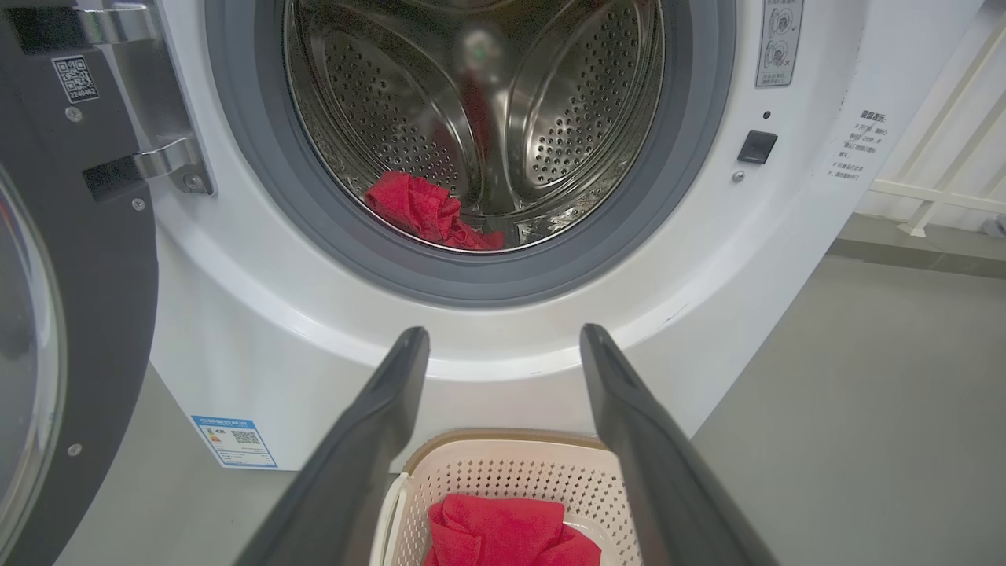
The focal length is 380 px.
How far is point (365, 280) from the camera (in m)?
0.323
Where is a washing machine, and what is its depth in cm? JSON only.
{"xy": [655, 136], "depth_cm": 28.1}
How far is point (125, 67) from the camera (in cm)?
19.6
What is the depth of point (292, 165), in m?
0.266
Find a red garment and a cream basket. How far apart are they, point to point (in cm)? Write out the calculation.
Red garment: pixel (490, 531), depth ≈ 41.2 cm
Cream basket: pixel (553, 466), depth ≈ 44.3 cm
Difference across the image ≈ 9.3 cm
Depth difference = 44.3 - 41.2 = 3.1 cm
Distance = sqrt(difference across the image^2 + depth difference^2) = sqrt(9.3^2 + 3.1^2) = 9.8 cm
